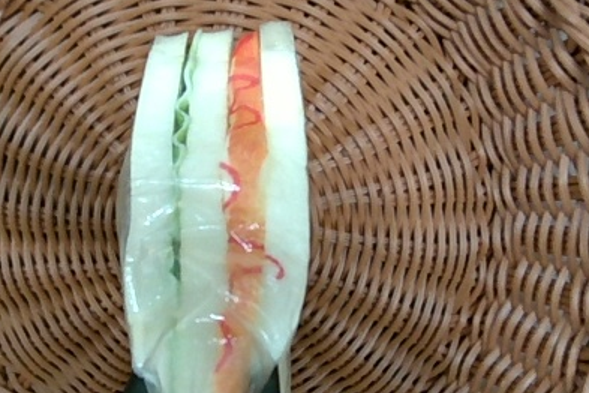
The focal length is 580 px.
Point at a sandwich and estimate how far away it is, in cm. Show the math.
Pixel: (218, 273)
Endpoints: (123, 282), (306, 282)
Size in the image = 306 - 123 = 183 px
Real size ≈ 4.7 cm
Distance from the camera = focal length · real size / size in the image = 580 · 4.7 / 183 = 14.9 cm
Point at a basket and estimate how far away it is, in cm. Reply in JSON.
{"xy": [475, 122], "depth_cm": 22.1}
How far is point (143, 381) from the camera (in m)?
0.136
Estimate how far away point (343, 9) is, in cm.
21.7
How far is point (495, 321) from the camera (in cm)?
22.0
